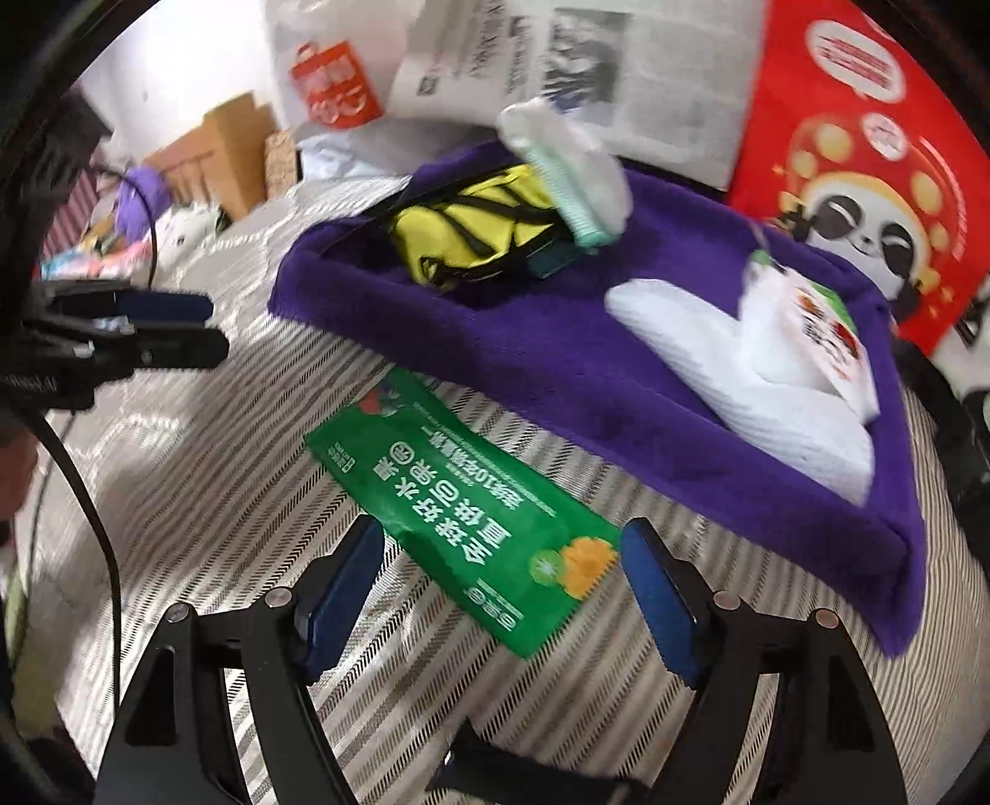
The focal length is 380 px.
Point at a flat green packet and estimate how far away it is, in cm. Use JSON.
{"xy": [458, 527], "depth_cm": 13.0}
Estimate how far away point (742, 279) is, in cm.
20.5
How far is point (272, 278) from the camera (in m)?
0.227
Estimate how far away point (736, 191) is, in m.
0.203
